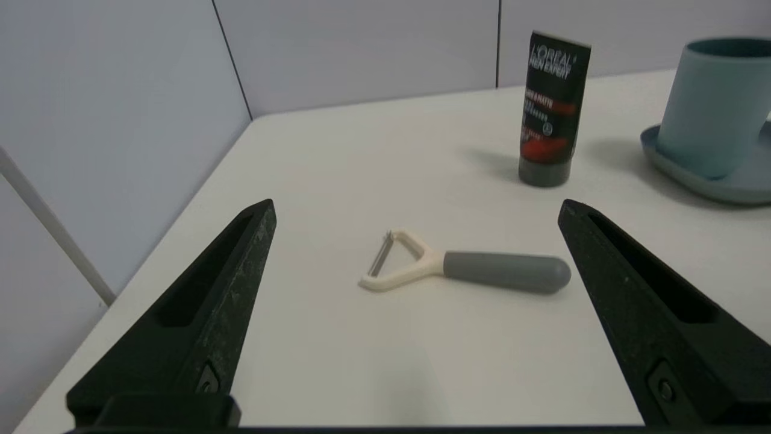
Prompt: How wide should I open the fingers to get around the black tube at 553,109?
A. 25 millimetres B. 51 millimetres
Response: B

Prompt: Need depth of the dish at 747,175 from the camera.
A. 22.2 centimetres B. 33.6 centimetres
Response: B

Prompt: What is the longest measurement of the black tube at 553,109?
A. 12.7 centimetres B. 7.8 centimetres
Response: A

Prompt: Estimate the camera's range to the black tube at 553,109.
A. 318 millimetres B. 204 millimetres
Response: A

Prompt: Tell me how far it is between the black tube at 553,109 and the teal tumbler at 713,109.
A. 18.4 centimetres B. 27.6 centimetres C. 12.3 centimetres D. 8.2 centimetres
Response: C

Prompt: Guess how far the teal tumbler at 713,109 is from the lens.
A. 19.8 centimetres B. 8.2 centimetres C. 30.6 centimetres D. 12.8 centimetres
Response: C

